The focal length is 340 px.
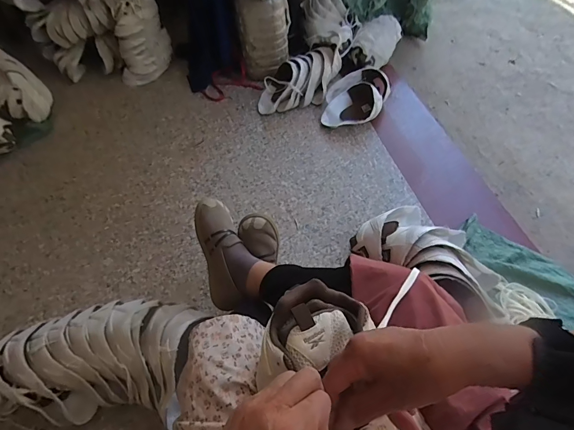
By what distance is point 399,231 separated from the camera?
0.821 m

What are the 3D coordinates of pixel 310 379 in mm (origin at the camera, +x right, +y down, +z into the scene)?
(19, 131, 274)

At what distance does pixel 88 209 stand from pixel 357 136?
2.937ft

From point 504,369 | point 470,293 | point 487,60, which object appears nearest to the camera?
point 504,369

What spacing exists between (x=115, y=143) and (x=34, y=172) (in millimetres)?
278

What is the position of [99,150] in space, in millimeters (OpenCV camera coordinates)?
(-656, -227, 1200)

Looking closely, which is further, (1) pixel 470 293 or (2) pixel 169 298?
(2) pixel 169 298

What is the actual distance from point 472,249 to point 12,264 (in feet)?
4.079

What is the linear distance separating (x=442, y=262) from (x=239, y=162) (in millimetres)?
685

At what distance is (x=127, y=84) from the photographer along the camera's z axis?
1.440 metres

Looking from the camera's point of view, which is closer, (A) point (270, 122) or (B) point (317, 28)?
(A) point (270, 122)

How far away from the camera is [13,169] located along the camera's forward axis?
118.3 cm

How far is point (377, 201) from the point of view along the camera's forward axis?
1.009 meters

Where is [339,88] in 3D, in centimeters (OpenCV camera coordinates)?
(19.2, -46.3, 125.2)

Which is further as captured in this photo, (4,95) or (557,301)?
(4,95)

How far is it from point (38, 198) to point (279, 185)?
75.7 centimetres

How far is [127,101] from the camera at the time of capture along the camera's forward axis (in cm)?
138.3

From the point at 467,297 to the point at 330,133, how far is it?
703mm

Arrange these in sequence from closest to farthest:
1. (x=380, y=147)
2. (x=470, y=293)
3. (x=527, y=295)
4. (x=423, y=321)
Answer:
(x=423, y=321)
(x=470, y=293)
(x=527, y=295)
(x=380, y=147)

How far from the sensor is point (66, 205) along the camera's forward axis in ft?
3.459

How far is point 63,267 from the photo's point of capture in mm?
930

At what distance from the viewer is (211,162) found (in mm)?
1144

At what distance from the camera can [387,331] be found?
28.2 centimetres
